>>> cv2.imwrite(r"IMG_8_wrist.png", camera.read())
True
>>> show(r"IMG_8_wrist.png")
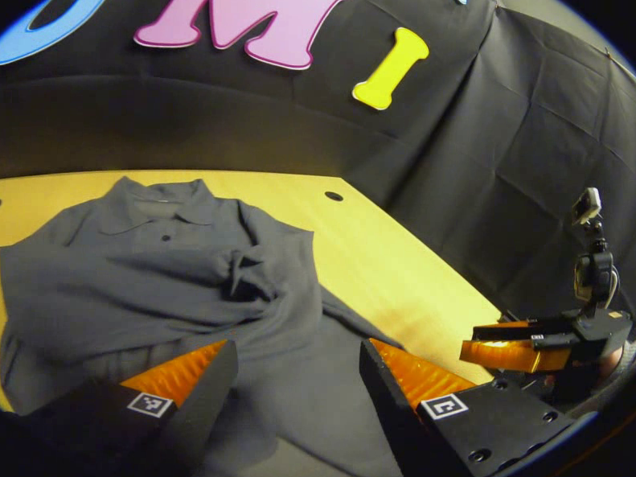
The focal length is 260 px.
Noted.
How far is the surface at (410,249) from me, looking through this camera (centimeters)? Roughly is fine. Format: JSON {"answer_cm": 59}
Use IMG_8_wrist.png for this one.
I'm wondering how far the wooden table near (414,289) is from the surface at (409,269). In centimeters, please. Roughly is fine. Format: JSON {"answer_cm": 7}
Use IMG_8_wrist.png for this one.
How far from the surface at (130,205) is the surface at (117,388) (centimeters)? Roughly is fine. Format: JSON {"answer_cm": 43}
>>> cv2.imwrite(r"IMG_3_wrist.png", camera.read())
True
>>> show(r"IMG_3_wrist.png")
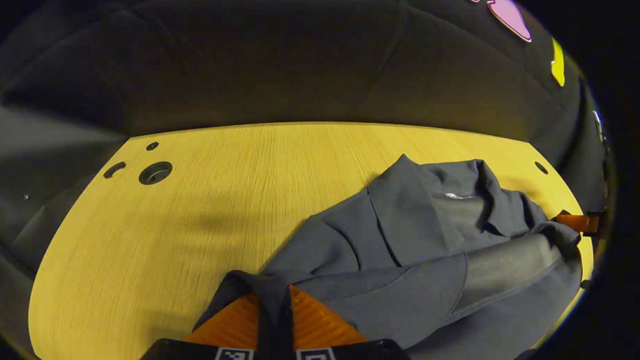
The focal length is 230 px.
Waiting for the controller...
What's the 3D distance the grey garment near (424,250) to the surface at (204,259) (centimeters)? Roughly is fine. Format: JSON {"answer_cm": 21}
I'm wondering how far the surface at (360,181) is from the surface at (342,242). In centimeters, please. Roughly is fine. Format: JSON {"answer_cm": 10}
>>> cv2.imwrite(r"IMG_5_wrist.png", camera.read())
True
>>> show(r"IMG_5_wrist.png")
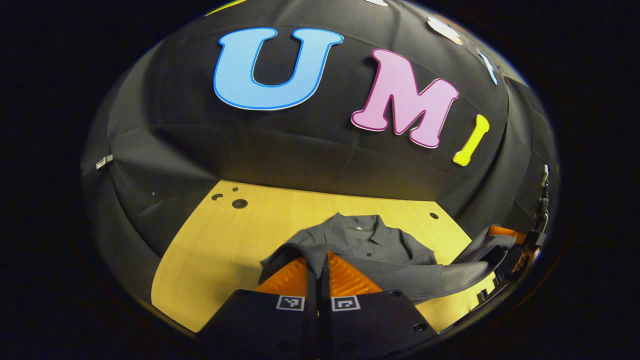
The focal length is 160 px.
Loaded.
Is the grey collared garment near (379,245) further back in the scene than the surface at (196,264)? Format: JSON {"answer": true}
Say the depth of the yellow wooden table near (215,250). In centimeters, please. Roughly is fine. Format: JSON {"answer_cm": 32}
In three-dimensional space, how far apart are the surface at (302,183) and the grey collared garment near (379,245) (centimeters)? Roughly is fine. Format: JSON {"answer_cm": 37}
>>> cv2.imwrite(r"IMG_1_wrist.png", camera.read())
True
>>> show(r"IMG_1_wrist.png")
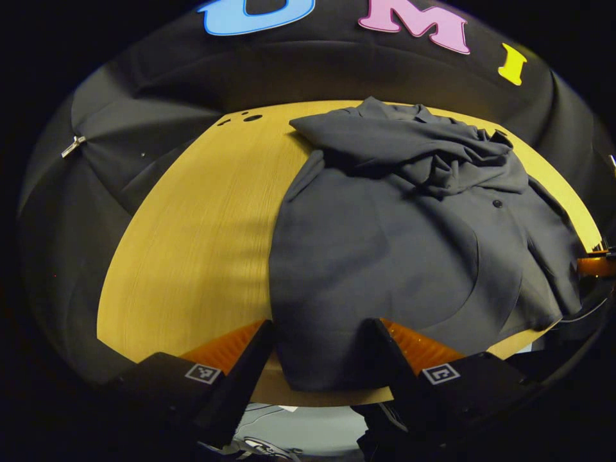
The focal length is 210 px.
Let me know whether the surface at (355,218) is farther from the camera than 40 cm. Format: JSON {"answer": false}
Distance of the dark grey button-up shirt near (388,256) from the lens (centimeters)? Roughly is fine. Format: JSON {"answer_cm": 18}
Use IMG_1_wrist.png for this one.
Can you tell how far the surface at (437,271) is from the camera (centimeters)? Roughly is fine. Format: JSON {"answer_cm": 16}
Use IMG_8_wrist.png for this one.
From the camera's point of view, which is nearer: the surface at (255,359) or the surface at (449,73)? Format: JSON {"answer": "surface at (255,359)"}
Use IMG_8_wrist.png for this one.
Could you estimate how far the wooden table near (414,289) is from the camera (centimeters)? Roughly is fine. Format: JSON {"answer_cm": 45}
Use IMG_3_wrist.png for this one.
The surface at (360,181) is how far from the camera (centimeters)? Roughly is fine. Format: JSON {"answer_cm": 27}
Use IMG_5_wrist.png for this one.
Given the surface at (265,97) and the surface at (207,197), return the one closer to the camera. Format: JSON {"answer": "surface at (265,97)"}
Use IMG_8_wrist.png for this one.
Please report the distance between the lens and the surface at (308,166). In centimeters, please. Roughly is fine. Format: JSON {"answer_cm": 71}
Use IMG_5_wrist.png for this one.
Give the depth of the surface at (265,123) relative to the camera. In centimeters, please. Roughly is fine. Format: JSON {"answer_cm": 41}
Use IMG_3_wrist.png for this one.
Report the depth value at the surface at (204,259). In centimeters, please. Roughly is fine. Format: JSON {"answer_cm": 17}
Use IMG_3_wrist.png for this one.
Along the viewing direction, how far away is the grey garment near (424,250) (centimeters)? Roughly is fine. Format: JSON {"answer_cm": 19}
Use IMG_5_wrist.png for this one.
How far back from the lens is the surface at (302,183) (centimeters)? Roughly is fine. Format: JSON {"answer_cm": 59}
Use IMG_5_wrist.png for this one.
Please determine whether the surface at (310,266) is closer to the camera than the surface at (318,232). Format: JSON {"answer": true}
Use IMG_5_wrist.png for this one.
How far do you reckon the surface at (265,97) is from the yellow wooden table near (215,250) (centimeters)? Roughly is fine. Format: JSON {"answer_cm": 47}
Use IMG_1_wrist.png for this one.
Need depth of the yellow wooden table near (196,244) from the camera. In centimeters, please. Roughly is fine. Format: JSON {"answer_cm": 22}
